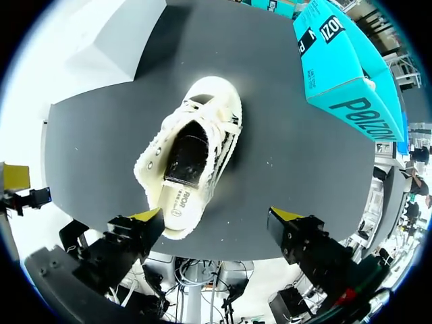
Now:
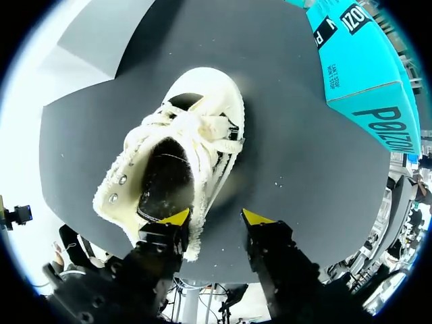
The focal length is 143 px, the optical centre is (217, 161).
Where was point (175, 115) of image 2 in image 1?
[197, 107]
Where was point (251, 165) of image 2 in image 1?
[248, 150]
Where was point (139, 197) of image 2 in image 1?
[164, 170]
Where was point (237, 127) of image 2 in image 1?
[237, 118]
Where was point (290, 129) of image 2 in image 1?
[277, 123]
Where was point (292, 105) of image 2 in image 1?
[278, 104]
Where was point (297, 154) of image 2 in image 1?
[283, 142]
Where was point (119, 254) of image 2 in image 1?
hidden
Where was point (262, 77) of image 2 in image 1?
[254, 83]
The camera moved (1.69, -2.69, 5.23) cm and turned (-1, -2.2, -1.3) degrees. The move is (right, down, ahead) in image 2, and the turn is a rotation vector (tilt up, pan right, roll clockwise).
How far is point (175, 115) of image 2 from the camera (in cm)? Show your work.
In image 1: (197, 107)
Lens distortion: small
Corrected for the turn = (197, 107) rotated by (1, 2.2, 1.3) degrees = (204, 104)
Disparity in x = 204 − 175 = 29 px
Pixels from centre = 204 − 217 = -13 px
Depth = (focal length × move right − pixels from centre × move ahead) / disparity = (143 × 1.69 − (-13) × 5.23) / 29 = (241.67 − (-67.99)) / 29 = 309.66 / 29 = 10.7 cm
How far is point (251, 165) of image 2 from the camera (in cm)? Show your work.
In image 1: (248, 150)
Lens distortion: small
Corrected for the turn = (248, 150) rotated by (1, 2.2, 1.3) degrees = (254, 148)
Disparity in y = 148 − 165 = -17 px
Pixels from centre = 148 − 161 = -13 px
Depth = (focal length × move down − pixels from centre × move ahead) / disparity = (143 × (-2.69) − (-13) × 5.23) / (-17) = (-384.67 − (-67.99)) / (-17) = -316.68 / (-17) = 18.6 cm
